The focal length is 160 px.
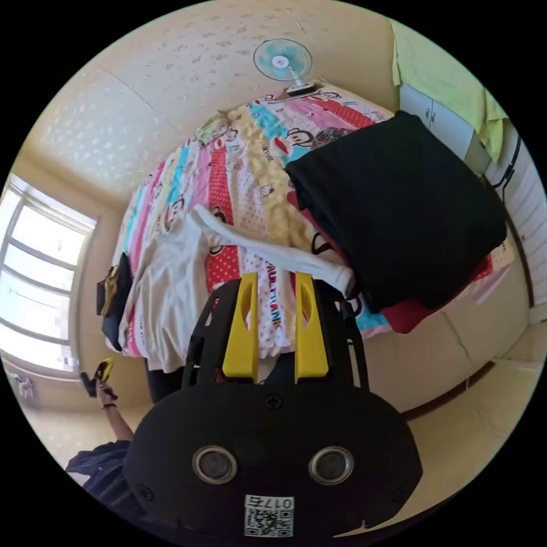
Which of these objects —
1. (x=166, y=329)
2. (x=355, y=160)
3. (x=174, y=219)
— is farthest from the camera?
(x=174, y=219)

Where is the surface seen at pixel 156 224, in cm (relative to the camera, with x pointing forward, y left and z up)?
(75.8, 68.9, 32.9)

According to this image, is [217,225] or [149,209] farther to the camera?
[149,209]

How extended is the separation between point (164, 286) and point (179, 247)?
169mm

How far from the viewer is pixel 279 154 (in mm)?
500

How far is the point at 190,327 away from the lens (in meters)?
0.437

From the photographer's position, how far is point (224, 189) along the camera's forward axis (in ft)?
1.854

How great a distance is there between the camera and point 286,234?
402 millimetres

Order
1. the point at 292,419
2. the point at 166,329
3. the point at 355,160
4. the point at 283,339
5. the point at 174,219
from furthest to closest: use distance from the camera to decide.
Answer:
the point at 174,219 → the point at 166,329 → the point at 283,339 → the point at 355,160 → the point at 292,419

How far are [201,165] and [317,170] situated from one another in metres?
0.857

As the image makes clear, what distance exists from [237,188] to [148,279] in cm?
57.2

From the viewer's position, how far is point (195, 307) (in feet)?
1.455

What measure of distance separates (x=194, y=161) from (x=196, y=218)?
2.129ft

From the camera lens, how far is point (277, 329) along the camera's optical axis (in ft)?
1.175

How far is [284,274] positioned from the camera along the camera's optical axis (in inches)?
14.89

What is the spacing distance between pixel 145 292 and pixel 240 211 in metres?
0.573

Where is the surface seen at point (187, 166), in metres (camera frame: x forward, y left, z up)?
(0.822, 0.587, 0.773)

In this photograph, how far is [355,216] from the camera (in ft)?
0.642

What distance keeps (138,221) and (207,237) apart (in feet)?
3.344

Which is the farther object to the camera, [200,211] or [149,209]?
[149,209]

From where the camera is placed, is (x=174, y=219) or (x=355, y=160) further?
(x=174, y=219)

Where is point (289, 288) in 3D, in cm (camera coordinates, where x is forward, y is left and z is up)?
(36.9, -3.8, -2.0)

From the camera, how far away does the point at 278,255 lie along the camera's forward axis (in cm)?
37.0
